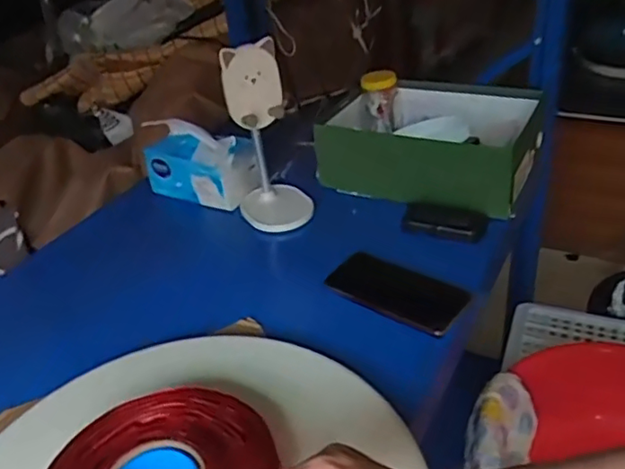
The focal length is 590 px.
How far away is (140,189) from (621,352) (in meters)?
0.786

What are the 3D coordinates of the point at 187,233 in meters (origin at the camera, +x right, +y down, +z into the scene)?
(-0.196, -0.002, 0.931)

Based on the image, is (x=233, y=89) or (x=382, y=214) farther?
(x=382, y=214)

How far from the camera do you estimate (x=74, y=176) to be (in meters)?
1.324

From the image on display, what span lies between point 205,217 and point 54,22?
0.814 meters

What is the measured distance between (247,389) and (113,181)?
74.7cm

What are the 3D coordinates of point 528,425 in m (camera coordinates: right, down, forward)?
(0.263, 0.232, 0.724)

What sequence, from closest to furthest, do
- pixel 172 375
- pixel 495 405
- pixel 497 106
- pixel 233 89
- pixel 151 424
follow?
pixel 151 424 < pixel 172 375 < pixel 495 405 < pixel 233 89 < pixel 497 106

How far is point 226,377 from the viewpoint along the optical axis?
587 mm

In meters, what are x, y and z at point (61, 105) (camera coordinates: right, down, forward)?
(-0.609, -0.313, 1.441)

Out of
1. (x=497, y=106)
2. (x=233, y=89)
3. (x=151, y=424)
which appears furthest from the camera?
(x=497, y=106)

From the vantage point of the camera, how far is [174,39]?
135.4 centimetres

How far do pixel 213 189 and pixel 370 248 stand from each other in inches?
9.99

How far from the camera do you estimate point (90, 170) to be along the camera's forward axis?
50.93 inches

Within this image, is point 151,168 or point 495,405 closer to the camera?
point 495,405

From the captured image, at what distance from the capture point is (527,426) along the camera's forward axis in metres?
0.724

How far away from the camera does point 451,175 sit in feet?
2.706

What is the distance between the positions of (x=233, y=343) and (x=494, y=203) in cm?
45.3

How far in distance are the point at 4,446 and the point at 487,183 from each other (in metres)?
0.647

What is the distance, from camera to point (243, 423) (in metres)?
0.495

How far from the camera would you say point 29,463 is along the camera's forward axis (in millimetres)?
519

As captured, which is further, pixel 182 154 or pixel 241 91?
pixel 182 154

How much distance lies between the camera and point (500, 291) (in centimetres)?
102.2
